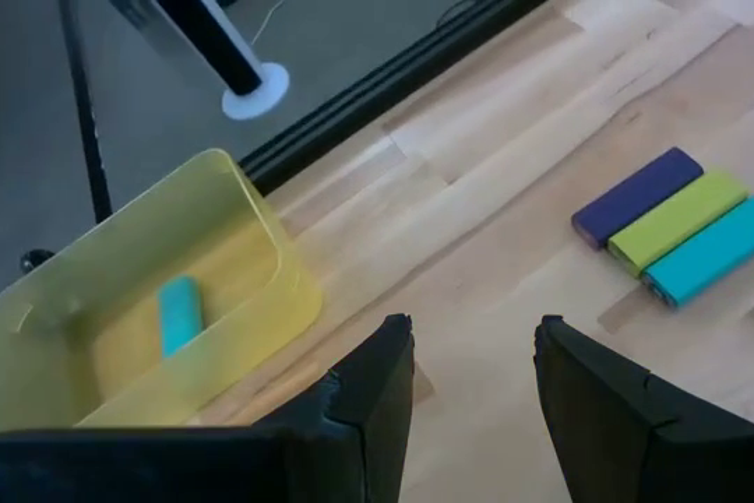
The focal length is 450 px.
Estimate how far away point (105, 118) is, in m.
2.036
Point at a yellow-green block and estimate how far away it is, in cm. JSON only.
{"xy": [714, 193], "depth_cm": 24.9}
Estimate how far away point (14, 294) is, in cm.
29.2
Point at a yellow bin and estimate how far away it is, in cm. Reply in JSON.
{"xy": [77, 370], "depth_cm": 31.5}
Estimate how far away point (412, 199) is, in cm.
31.9
